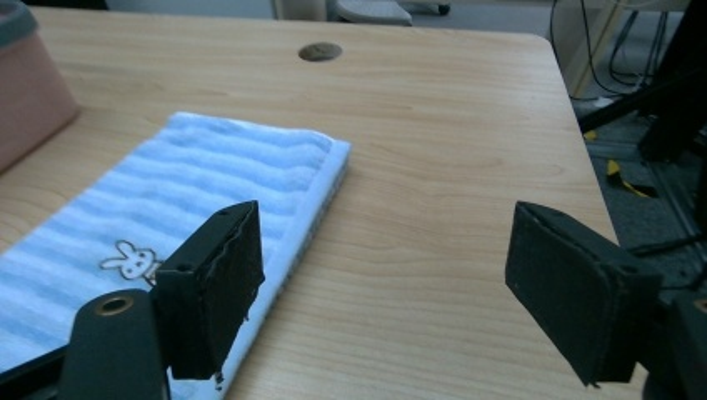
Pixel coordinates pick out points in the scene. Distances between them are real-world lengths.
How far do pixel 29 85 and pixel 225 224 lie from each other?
12.28 inches

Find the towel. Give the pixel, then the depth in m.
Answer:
(165, 217), 0.216 m

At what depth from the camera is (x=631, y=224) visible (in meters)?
0.97

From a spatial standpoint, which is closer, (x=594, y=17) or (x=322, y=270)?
(x=322, y=270)

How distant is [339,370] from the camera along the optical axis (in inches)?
6.55

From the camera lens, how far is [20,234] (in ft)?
0.77

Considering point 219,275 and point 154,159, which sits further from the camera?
point 154,159

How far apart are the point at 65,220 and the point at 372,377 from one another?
20.7cm

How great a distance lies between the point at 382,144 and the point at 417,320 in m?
0.14

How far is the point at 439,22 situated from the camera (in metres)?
1.86

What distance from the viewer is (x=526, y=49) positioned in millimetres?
389

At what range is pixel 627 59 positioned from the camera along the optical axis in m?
1.36

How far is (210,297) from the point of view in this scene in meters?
0.07

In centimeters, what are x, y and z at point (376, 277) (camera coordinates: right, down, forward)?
(1.3, 4.3, 20.0)

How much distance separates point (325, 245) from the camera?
0.22m

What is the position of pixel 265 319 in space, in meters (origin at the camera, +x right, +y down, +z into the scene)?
(-0.045, 0.061, 0.186)

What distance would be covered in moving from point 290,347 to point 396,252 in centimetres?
7.8

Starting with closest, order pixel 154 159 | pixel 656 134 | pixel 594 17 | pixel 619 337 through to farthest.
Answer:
pixel 619 337, pixel 154 159, pixel 656 134, pixel 594 17
